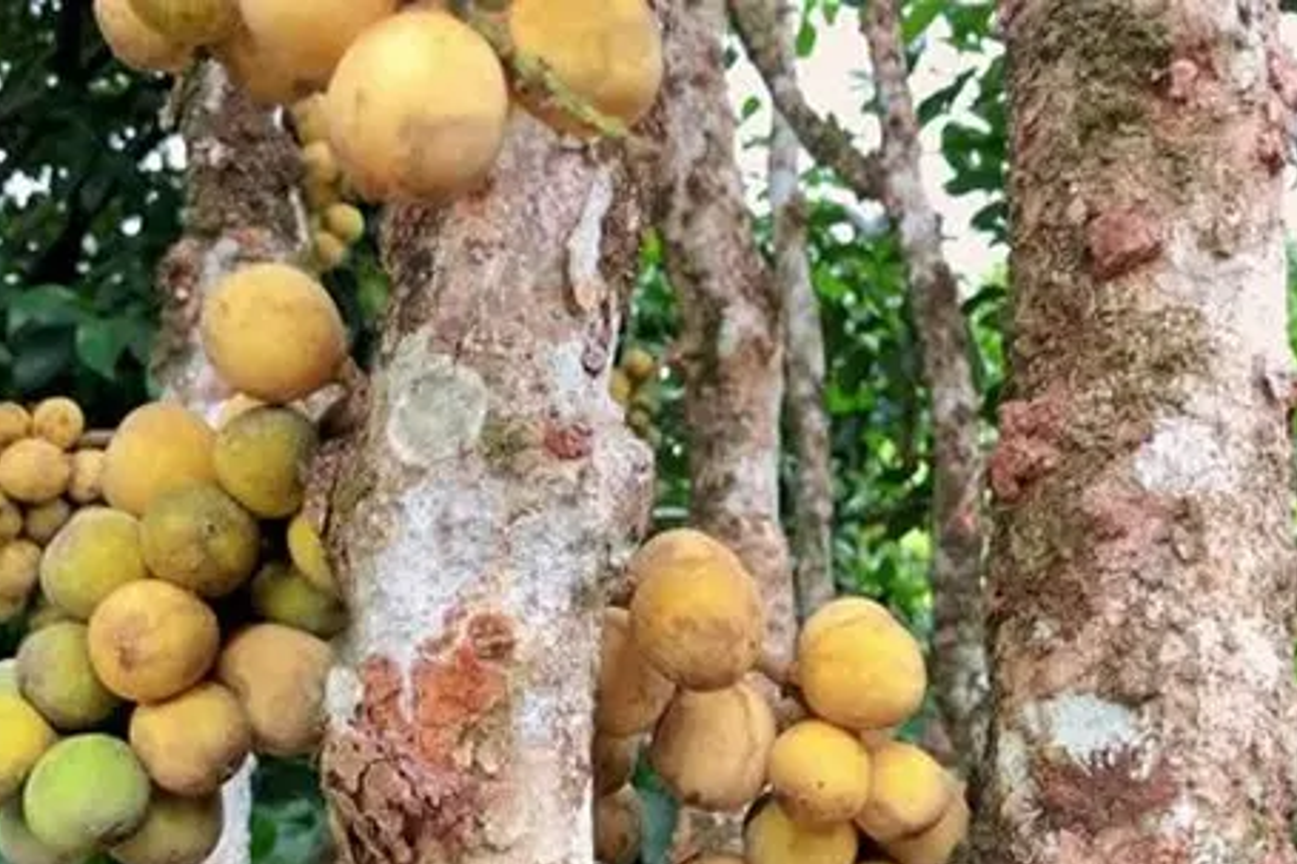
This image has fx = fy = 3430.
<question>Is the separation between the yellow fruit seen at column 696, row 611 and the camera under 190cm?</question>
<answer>Yes.</answer>
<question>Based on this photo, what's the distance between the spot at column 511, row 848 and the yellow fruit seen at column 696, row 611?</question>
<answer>11.1cm.</answer>
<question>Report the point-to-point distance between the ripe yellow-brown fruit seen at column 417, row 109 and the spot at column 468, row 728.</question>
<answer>15.5cm.</answer>
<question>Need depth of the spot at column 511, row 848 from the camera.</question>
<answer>86.8cm.</answer>
